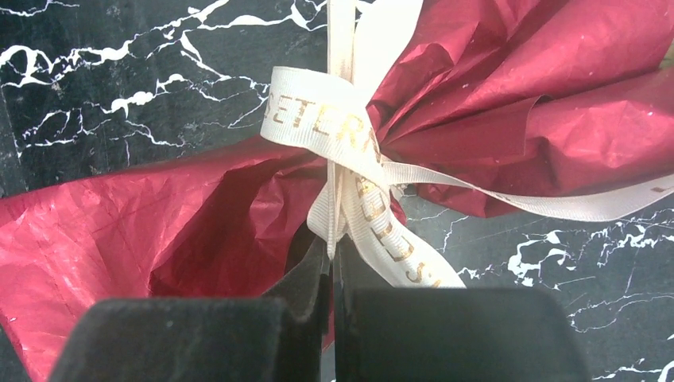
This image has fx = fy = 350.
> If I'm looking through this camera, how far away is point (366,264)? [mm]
About 102mm.
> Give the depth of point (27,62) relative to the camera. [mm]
Roughly 225mm from the viewpoint.
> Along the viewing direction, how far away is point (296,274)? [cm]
That's 9cm.
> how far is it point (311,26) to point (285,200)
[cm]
Somewhere around 12cm.
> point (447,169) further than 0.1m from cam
yes
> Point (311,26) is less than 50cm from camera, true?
yes
